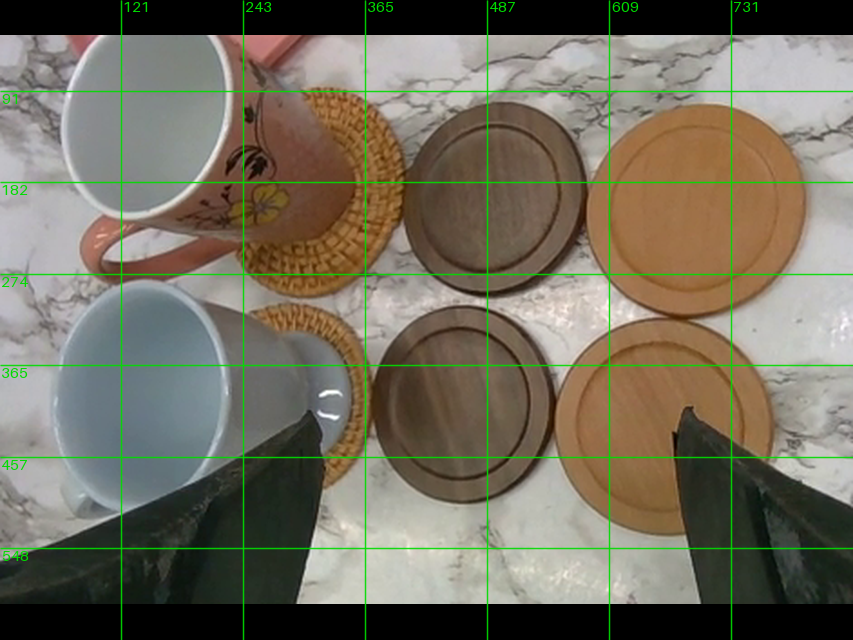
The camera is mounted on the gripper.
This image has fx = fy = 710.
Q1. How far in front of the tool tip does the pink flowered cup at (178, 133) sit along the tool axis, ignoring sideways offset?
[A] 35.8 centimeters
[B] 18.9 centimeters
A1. [B]

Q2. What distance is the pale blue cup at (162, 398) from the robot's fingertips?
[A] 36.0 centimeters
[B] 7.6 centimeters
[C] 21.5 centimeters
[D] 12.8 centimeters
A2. [C]

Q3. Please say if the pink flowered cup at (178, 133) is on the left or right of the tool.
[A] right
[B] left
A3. [B]

